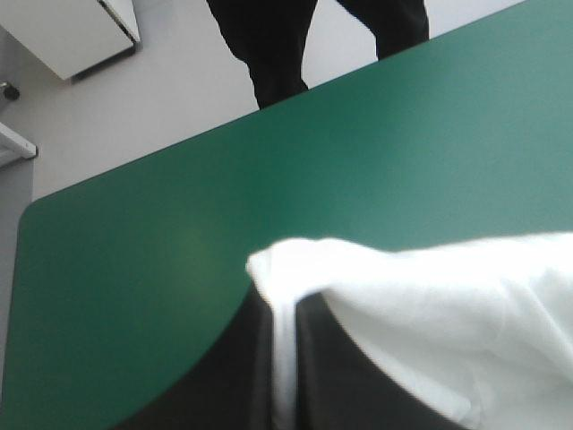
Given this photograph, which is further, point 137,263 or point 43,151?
point 43,151

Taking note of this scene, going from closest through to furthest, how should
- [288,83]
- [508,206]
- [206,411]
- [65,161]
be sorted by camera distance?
1. [206,411]
2. [508,206]
3. [288,83]
4. [65,161]

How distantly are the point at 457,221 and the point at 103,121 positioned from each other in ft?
6.11

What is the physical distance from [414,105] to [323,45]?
50.77 inches

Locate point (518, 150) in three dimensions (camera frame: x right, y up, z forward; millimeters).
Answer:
(242, 44, 459)

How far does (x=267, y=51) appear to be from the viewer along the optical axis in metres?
0.96

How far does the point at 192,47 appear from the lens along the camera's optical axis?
6.669 feet

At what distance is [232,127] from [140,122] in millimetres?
1435

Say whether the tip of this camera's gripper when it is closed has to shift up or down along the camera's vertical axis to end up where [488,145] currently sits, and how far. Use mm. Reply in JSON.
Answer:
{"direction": "up", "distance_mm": 82}

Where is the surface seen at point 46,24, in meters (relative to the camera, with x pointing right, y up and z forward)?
(-1.004, 0.714, 1.896)

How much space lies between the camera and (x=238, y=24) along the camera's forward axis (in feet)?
2.92

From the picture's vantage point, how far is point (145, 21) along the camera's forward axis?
88.33 inches

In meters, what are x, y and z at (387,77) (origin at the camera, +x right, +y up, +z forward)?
(0.131, 0.146, 0.560)

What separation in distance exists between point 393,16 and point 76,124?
159.1cm

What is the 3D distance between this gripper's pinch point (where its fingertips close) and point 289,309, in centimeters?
2.1

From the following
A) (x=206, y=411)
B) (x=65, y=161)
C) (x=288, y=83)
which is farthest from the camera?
(x=65, y=161)

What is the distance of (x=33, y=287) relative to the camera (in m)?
0.58

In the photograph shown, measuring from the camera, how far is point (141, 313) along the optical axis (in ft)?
1.67

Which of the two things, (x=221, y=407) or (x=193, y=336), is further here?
(x=193, y=336)

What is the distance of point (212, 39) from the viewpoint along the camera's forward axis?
201.6 cm

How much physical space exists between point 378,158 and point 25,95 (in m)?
2.30

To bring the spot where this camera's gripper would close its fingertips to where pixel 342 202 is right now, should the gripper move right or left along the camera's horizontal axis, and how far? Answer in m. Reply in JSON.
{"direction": "right", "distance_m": 0.065}

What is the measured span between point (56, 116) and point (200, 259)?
1.92 metres

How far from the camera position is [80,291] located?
550 mm

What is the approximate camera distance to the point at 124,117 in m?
1.96

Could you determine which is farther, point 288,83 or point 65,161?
point 65,161

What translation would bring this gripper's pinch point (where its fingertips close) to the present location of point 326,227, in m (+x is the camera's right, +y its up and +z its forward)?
(0.046, -0.006, 0.365)
